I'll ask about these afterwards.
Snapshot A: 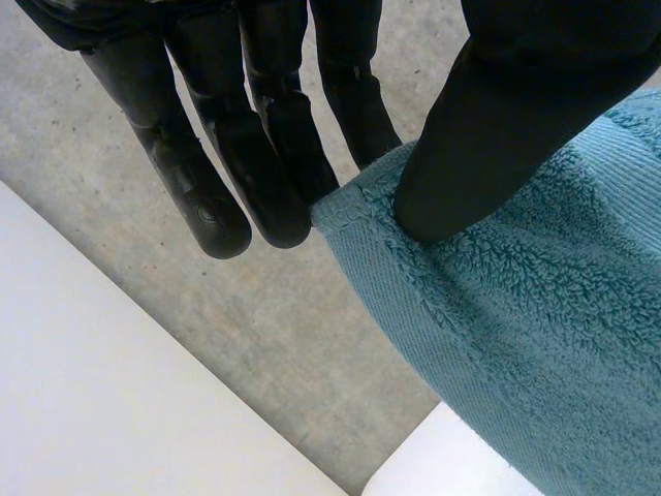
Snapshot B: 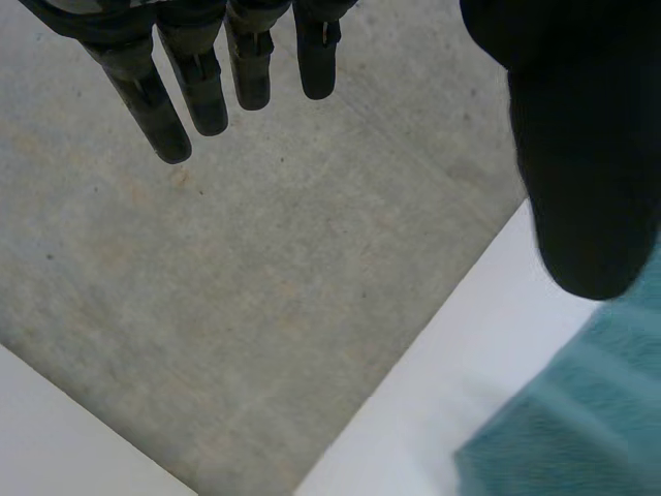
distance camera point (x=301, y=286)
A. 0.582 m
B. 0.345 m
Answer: A.
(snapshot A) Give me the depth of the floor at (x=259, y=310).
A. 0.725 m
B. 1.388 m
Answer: A.
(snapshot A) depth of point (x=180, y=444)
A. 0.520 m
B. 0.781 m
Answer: A.
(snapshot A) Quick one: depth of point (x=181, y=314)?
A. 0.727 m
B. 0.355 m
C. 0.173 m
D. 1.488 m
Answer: A.
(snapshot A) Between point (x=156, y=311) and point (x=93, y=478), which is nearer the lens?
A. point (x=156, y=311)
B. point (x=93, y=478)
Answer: B.
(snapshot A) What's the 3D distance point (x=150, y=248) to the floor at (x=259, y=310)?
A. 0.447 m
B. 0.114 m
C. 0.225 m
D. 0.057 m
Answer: C.
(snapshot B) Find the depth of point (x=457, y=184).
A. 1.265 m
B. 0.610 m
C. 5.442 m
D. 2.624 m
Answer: B.
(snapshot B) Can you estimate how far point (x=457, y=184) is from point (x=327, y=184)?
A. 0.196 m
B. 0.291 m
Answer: A.
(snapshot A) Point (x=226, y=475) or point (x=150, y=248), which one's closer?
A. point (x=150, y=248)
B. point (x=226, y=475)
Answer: B.
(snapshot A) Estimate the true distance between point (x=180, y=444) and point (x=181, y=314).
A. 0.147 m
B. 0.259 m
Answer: B.
